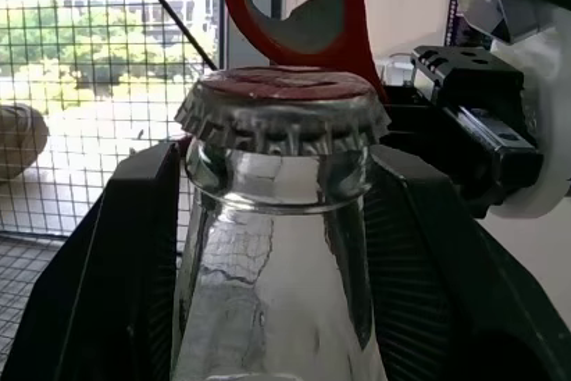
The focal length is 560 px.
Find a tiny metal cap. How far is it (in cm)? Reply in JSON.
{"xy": [279, 110], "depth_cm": 7.5}
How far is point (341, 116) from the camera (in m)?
0.08
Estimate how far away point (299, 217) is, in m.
0.08
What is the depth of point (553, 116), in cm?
17.3
